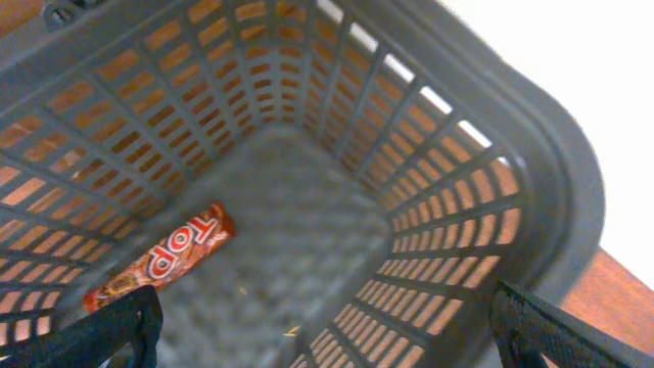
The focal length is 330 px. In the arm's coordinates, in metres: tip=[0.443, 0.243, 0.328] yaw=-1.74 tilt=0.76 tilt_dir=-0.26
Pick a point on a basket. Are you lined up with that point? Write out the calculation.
Basket: pixel (328, 112)
Going straight down, the gripper lands at: (304, 291)
Offset right in the image ≈ 0.019 m
Offset up in the image ≈ 0.181 m
Image right, in the arm's axes = (cos(yaw), sin(yaw)) = (cos(-1.74), sin(-1.74)) = (-0.168, -0.986)
Image up, in the arm's axes = (-sin(yaw), cos(yaw)) = (0.986, -0.168)
Move = offset right × image right + offset up × image up = 0.019 × (-0.168, -0.986) + 0.181 × (0.986, -0.168) = (0.175, -0.049) m
Target = tip + move = (0.443, 0.243) + (0.175, -0.049) = (0.618, 0.194) m
Distance to move = √(0.175² + (-0.049)²) = 0.182 m
Lined up (within 0.02 m)? 0.182 ≥ 0.02, so no
